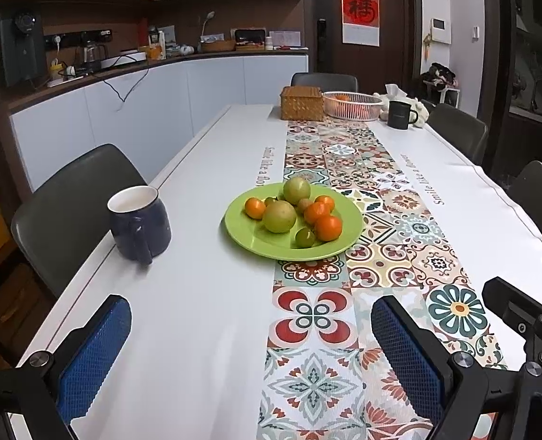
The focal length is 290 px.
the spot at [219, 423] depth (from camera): 22 cm.
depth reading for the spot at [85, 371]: 7 cm.
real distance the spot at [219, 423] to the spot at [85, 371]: 20 cm.
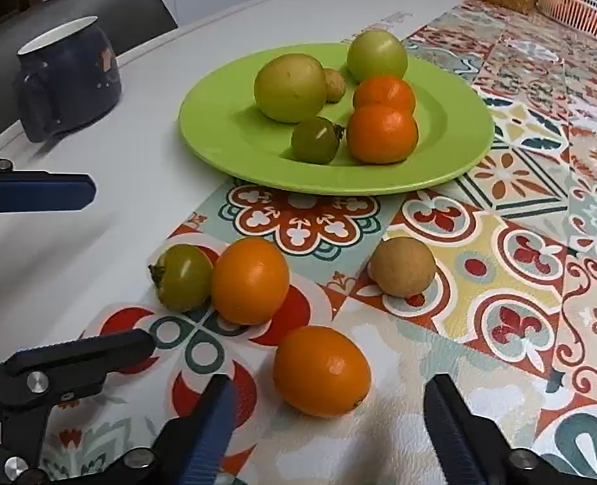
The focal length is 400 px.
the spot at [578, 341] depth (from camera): 15 cm.
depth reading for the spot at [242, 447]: 13 cm.
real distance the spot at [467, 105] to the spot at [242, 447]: 27 cm.
